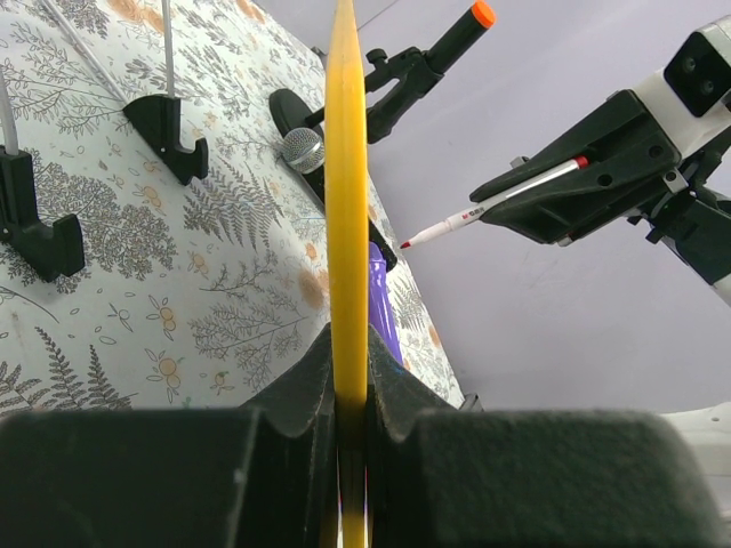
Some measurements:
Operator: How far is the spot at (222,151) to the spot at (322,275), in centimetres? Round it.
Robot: The spot at (222,151) and the spot at (322,275) sit about 17 cm from each other.
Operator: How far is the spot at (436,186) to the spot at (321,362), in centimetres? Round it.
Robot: The spot at (436,186) and the spot at (321,362) sit about 77 cm from each other.
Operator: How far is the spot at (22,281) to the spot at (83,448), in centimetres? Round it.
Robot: The spot at (22,281) and the spot at (83,448) sit about 24 cm from each other.
